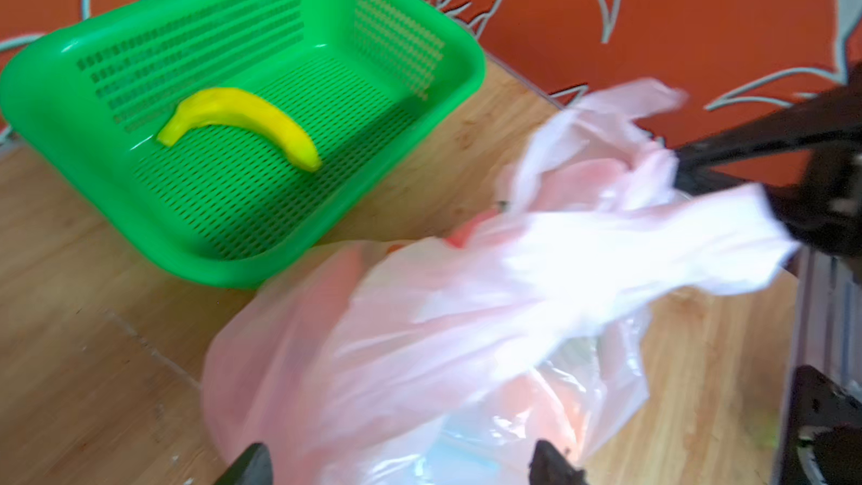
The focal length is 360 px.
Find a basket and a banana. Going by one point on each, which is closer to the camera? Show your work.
Basket: at (15, 109), depth ~ 25.3 cm
Banana: at (241, 114), depth ~ 37.5 cm
Compare the depths: 25.3 < 37.5
Closer to the camera: basket
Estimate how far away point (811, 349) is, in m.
0.415
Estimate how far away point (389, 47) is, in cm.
45.2
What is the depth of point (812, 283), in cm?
46.7
